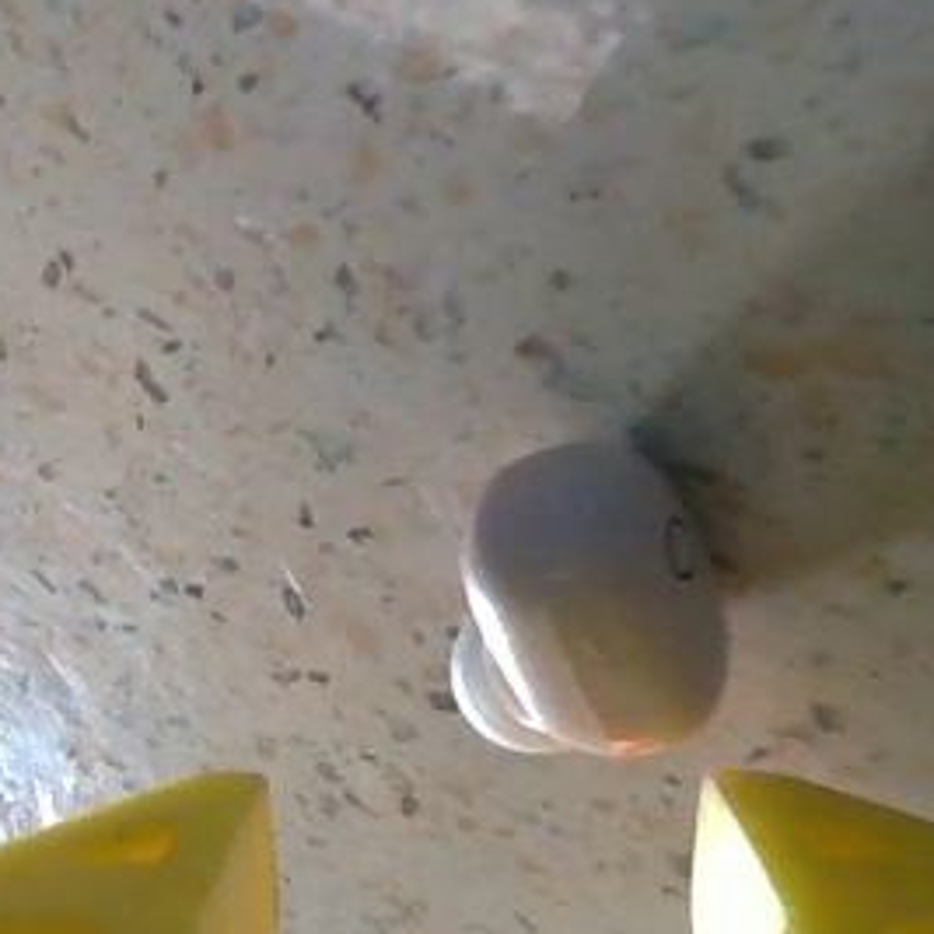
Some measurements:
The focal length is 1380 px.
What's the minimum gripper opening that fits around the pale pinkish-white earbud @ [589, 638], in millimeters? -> roughly 17 mm
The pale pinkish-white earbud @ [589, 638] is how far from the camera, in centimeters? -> About 8.5 cm.
